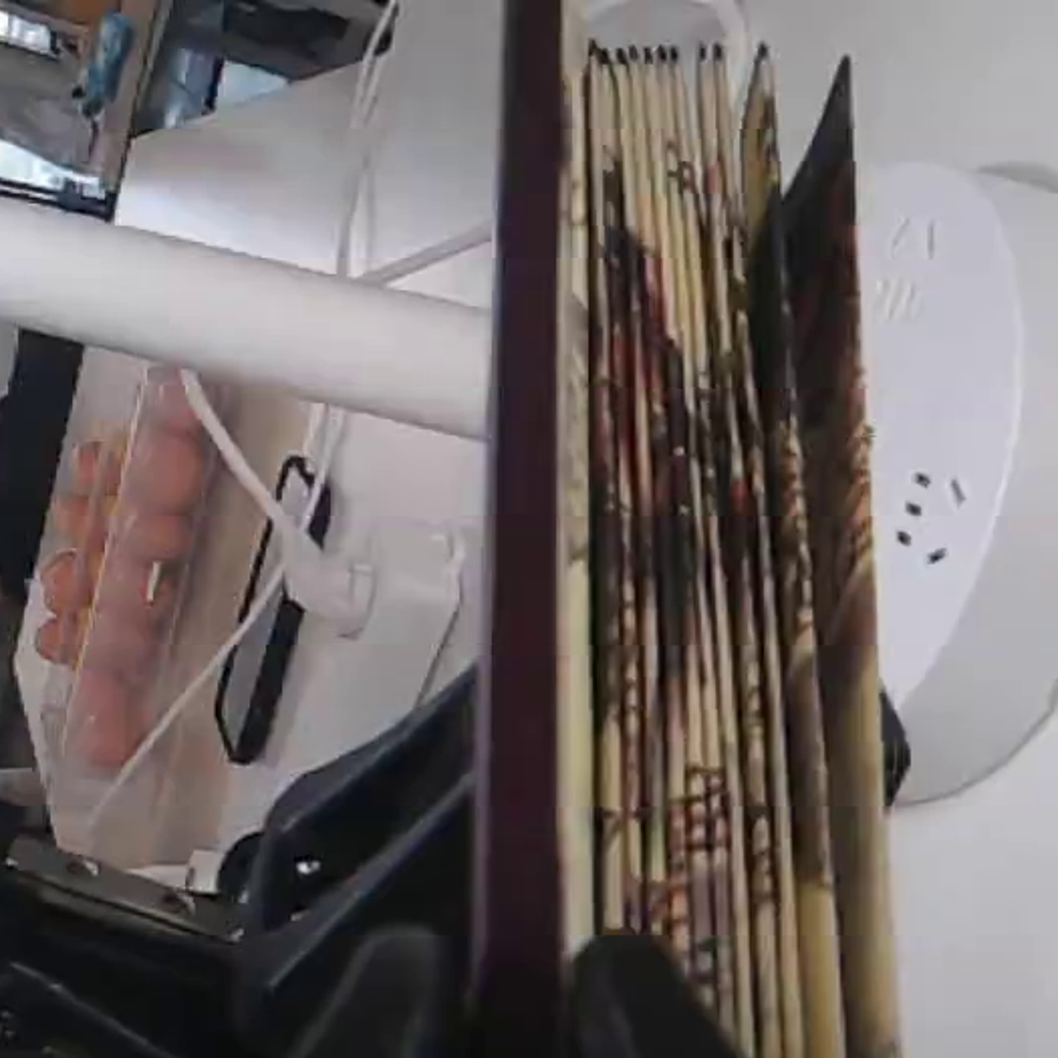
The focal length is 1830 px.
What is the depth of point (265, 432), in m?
1.194
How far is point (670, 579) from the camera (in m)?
0.146
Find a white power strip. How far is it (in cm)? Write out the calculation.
Pixel: (1006, 335)
Opposite edges: (999, 178), (1029, 735)
Size in pixels = √((1029 − 999)² + (735 − 178)²) = 558 px
True size ≈ 11.8 cm
Depth = focal length × true size / size in pixels = 1830 × 11.8 / 558 = 38.7 cm
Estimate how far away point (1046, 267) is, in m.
0.375
